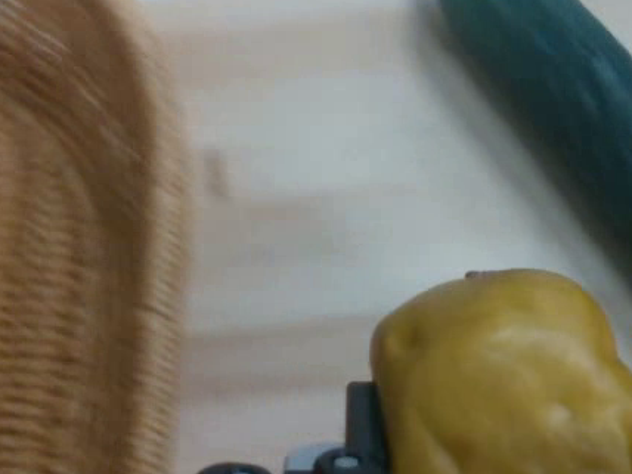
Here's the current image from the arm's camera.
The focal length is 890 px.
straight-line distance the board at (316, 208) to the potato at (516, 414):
18.8 cm.
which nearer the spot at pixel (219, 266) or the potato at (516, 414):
The potato at (516, 414).
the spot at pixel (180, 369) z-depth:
30.5 cm.
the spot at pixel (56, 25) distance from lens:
31.9 cm.
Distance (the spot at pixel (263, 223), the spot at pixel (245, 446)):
7.9 cm.
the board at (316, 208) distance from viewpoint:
32.2 cm.
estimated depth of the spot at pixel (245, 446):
29.7 cm.
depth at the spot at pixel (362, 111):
33.3 cm.
